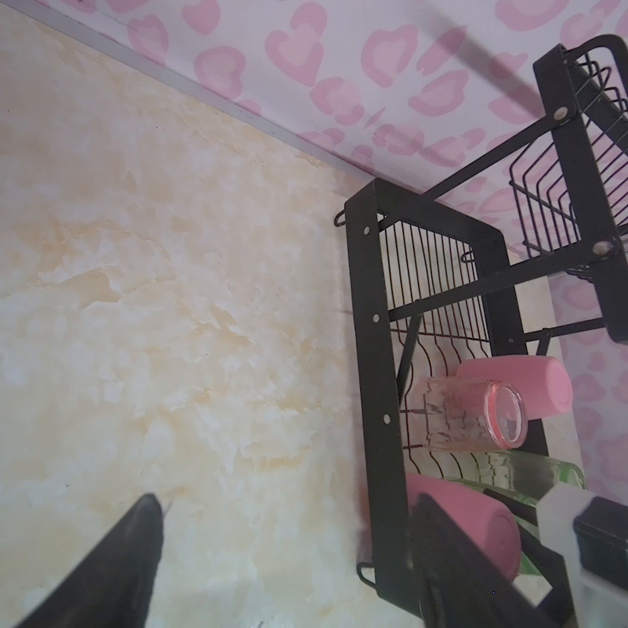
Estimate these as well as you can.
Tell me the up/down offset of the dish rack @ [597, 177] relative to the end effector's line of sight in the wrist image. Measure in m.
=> Up 0.060 meters.
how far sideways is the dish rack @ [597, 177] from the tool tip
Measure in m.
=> Right 0.206 meters.
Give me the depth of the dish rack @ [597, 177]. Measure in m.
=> 0.225 meters.
